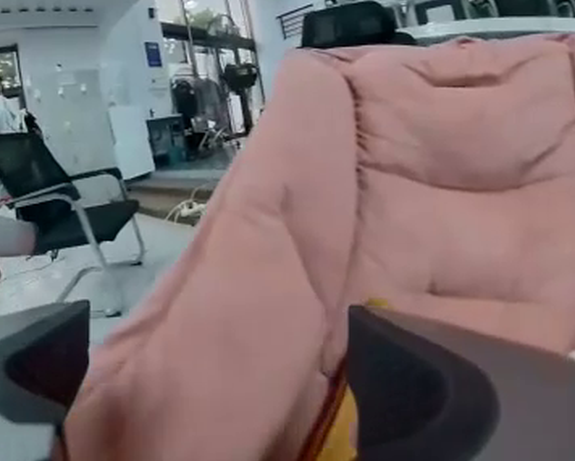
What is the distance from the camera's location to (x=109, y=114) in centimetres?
242.3

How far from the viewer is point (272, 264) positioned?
0.270m

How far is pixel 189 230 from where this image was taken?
1866mm

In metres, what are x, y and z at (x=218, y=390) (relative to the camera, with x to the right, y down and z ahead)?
(-0.047, 0.131, 0.180)

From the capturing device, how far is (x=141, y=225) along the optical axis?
2.016m

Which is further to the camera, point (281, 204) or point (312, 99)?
point (312, 99)

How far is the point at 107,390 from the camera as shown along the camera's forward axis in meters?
0.150

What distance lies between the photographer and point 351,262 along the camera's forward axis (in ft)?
1.165

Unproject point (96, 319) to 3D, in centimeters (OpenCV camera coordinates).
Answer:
(-88.5, 47.9, 93.8)

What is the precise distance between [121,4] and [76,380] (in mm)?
4206

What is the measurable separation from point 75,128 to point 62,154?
0.380m

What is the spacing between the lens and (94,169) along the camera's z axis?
2417 mm

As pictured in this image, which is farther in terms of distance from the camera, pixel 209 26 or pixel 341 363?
pixel 209 26

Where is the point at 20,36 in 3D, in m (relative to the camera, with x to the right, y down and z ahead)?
(-3.348, -2.525, 1.302)

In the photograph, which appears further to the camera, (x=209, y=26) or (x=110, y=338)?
(x=209, y=26)

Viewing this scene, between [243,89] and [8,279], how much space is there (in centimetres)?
232.1

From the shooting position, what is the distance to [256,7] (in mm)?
5401

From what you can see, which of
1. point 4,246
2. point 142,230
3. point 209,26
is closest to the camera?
point 4,246

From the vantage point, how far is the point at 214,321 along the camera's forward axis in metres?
0.212

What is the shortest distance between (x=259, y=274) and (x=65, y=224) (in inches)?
47.21

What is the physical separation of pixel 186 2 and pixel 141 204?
514.9 centimetres

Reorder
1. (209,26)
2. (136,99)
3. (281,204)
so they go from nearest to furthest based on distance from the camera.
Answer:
(281,204)
(136,99)
(209,26)

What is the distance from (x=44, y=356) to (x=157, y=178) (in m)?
3.334
